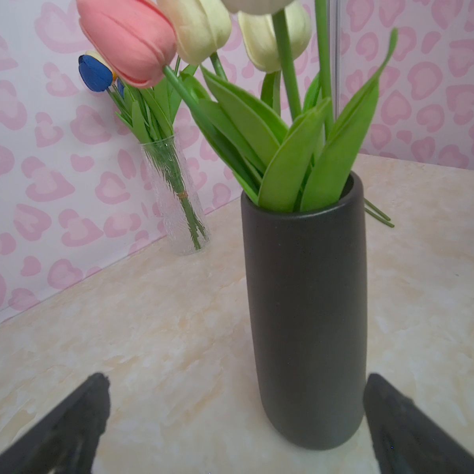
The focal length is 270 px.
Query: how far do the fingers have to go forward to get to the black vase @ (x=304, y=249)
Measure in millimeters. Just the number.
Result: 56
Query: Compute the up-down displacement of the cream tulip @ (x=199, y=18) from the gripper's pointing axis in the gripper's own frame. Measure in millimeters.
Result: up: 120
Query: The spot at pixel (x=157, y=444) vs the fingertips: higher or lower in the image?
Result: Lower.
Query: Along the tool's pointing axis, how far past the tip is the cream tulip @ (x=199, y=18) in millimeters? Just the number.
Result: 107
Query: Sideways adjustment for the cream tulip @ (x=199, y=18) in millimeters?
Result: left: 15
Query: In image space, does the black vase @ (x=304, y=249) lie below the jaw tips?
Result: No.
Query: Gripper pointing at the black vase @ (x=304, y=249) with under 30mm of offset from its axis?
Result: No.
